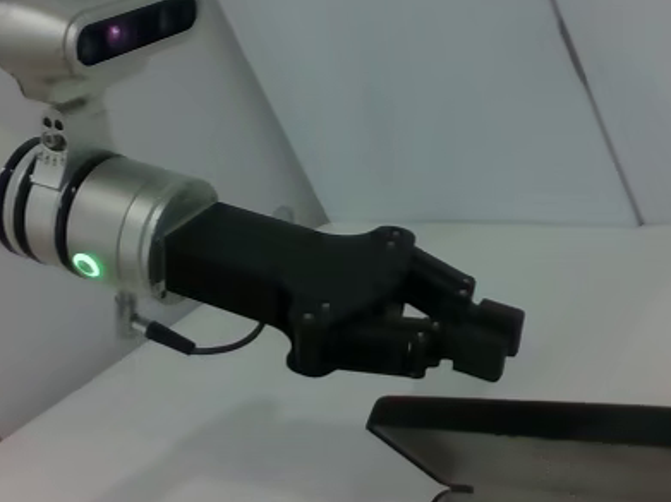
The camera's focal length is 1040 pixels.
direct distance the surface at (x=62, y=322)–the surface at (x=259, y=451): 309 millimeters
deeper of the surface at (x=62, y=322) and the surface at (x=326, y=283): the surface at (x=62, y=322)
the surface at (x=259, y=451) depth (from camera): 651 millimeters
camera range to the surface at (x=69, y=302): 892 millimeters
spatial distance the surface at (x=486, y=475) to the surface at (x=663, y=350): 157 millimeters
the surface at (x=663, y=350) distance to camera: 574 millimeters
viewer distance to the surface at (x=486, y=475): 473 millimeters
